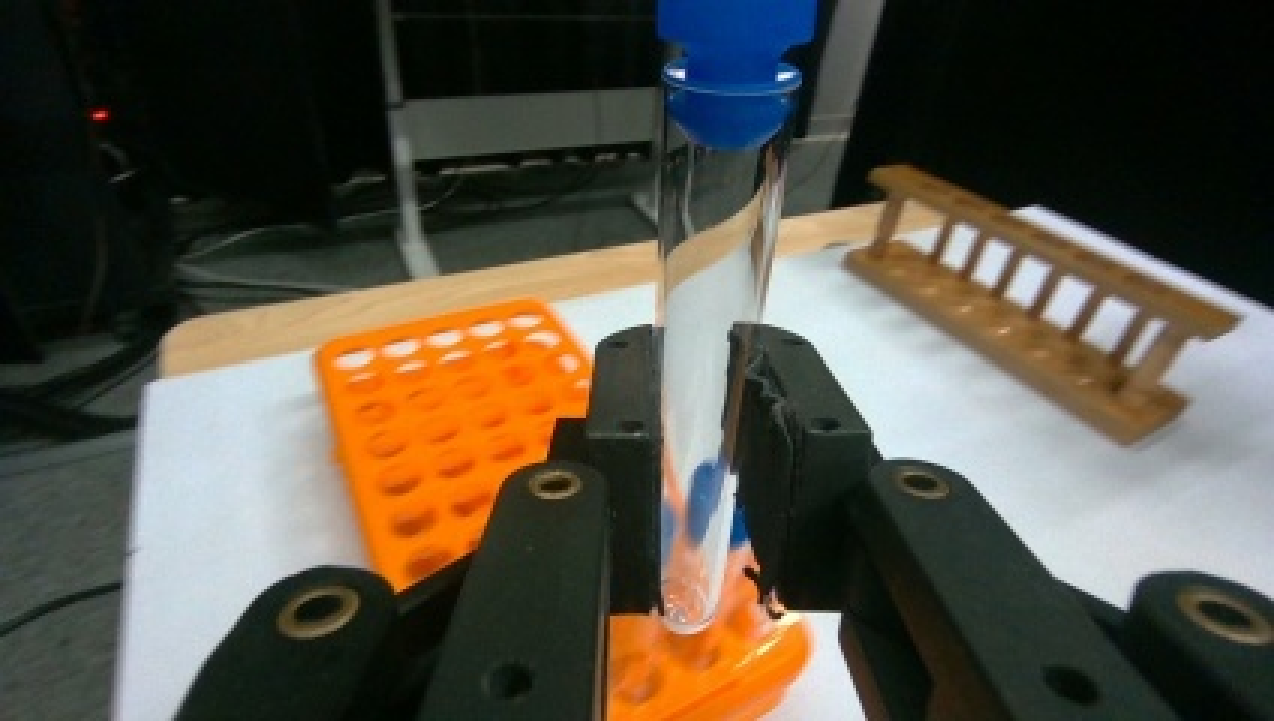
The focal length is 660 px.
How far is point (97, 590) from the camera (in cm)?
93.5
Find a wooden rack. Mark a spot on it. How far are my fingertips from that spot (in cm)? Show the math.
Where the fingertips would meet: at (692, 405), depth ≈ 11.4 cm
Wooden rack: at (975, 292), depth ≈ 49.8 cm
Ahead = object depth - fingertip depth = 49.8 - 11.4 = 38.4 cm
Right of the fingertips ≈ 24.9 cm
Down from the fingertips ≈ -6.1 cm
Straight-line distance = √(ahead² + right² + down²) = √(38.4² + 24.9² + (-6.1)²) = 46.2 cm
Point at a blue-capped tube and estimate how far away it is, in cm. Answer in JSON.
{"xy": [731, 88], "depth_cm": 5.7}
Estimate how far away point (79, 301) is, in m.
1.181
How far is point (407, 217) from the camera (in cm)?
170.7
